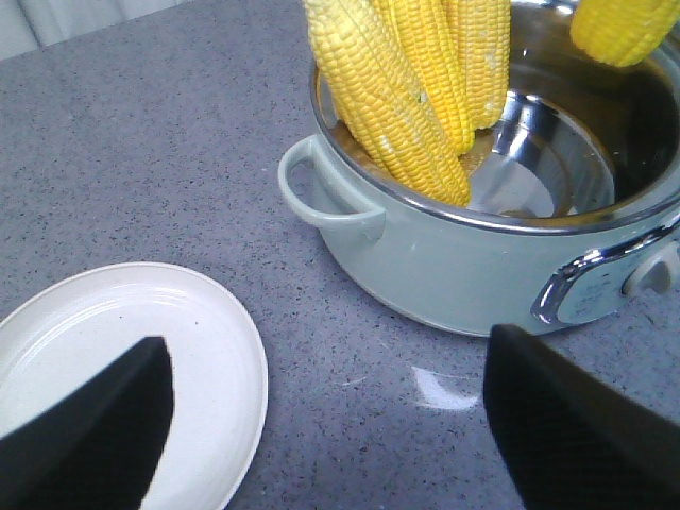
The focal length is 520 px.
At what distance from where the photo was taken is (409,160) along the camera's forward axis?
0.306 m

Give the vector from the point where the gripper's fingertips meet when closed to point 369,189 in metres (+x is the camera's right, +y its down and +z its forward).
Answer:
(0.022, -0.054, 0.165)

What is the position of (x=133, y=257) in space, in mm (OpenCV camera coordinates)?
(-152, 19, 415)

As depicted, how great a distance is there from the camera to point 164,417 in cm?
10.5

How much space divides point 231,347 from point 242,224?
4.52 inches

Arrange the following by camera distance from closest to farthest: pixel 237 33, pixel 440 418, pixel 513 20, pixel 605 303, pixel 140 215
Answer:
pixel 605 303 → pixel 440 418 → pixel 513 20 → pixel 140 215 → pixel 237 33

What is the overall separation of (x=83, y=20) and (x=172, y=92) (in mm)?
156

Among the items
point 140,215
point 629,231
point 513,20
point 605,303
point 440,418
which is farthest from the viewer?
point 140,215

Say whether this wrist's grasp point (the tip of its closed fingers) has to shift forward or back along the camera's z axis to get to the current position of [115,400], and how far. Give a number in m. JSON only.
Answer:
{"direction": "back", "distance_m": 0.032}

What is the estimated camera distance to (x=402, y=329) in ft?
1.224

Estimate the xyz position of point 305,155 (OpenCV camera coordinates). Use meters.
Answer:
(-0.013, -0.047, 0.319)

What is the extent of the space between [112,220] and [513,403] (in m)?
0.403

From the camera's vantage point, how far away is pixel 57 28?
1.918ft

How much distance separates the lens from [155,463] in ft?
0.338

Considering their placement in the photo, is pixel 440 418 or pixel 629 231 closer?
pixel 629 231

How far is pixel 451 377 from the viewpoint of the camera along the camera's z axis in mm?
352

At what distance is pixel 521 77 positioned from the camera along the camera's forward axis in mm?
418

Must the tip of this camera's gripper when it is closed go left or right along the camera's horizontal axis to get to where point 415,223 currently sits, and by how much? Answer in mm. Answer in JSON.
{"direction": "right", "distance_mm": 46}

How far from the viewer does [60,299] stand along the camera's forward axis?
0.368m

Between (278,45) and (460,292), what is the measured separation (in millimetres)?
391

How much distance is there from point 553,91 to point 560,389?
0.375 meters

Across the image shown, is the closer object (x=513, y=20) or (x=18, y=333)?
(x=18, y=333)

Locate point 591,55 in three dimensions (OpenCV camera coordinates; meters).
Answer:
(0.178, -0.120, 0.358)

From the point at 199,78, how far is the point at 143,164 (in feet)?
0.418

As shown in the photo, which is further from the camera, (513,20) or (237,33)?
(237,33)

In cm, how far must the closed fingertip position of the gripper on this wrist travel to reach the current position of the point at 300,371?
24.6

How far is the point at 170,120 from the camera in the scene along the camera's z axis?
511mm
